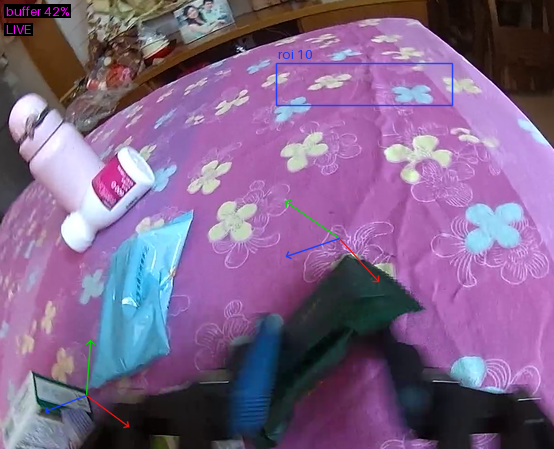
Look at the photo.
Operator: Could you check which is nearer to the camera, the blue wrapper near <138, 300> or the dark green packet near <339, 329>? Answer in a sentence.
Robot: The nearer to the camera, of the blue wrapper near <138, 300> and the dark green packet near <339, 329>, is the dark green packet.
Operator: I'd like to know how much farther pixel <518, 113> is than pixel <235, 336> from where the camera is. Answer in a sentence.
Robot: Measured from the camera, pixel <518, 113> sits behind pixel <235, 336> by 2.4cm.
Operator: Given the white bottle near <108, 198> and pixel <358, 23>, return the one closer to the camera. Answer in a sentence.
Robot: In this photo, of the white bottle near <108, 198> and pixel <358, 23>, the one closer to the camera is the white bottle near <108, 198>.
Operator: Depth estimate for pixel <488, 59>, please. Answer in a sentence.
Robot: In camera coordinates, pixel <488, 59> has a depth of 75.7cm.
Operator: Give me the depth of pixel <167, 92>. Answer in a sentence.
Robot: Pixel <167, 92> appears at a camera distance of 49.3cm.
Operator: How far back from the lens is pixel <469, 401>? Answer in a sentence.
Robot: The distance from the camera to pixel <469, 401> comes out to 5.4cm.
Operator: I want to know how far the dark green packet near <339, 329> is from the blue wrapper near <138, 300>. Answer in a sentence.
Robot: Taking depth into account, the dark green packet near <339, 329> and the blue wrapper near <138, 300> are 11.5cm apart.
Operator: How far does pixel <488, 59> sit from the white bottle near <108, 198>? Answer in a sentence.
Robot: A string stretched from the white bottle near <108, 198> to pixel <488, 59> would measure 125.4cm.
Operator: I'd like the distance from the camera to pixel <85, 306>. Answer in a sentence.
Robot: From where the picture was taken, pixel <85, 306> is about 20.9cm away.
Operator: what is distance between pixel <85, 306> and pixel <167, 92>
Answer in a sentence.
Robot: The distance from pixel <85, 306> to pixel <167, 92> is 43.3cm.
